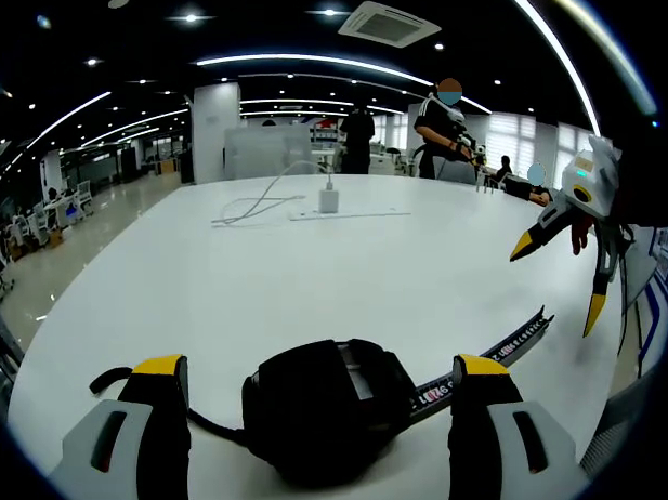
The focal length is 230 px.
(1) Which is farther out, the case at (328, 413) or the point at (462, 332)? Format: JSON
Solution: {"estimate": "point at (462, 332)"}
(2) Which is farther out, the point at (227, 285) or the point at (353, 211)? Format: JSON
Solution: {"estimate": "point at (353, 211)"}
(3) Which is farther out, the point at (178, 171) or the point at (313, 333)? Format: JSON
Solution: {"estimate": "point at (178, 171)"}
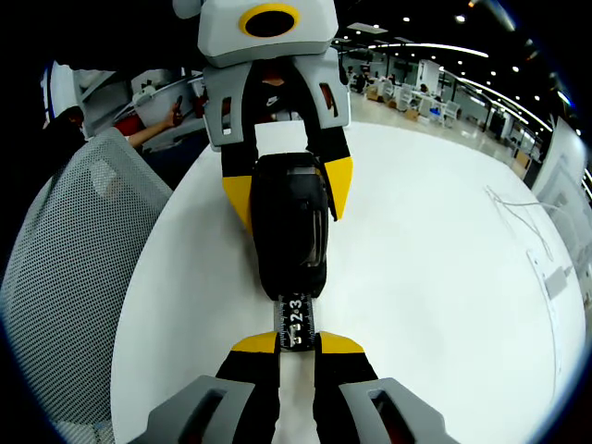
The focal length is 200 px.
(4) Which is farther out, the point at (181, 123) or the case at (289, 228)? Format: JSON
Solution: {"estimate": "point at (181, 123)"}
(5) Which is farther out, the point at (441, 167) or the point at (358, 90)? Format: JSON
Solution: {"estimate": "point at (358, 90)"}
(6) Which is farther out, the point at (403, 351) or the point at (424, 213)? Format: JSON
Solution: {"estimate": "point at (424, 213)"}
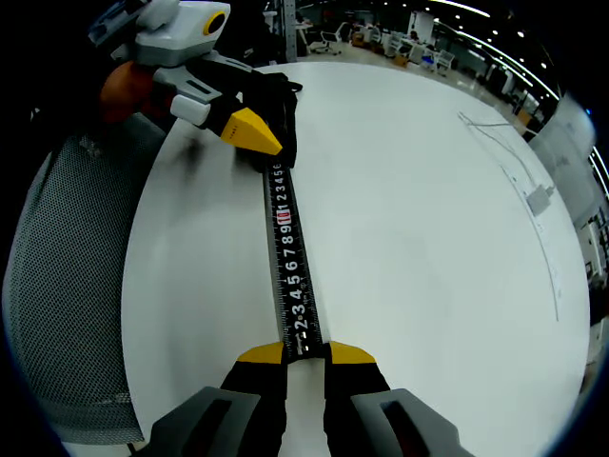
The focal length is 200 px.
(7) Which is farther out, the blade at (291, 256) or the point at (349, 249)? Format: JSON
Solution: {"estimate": "point at (349, 249)"}
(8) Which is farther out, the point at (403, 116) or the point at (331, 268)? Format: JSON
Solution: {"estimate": "point at (403, 116)"}
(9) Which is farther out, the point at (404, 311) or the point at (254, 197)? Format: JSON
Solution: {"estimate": "point at (254, 197)"}
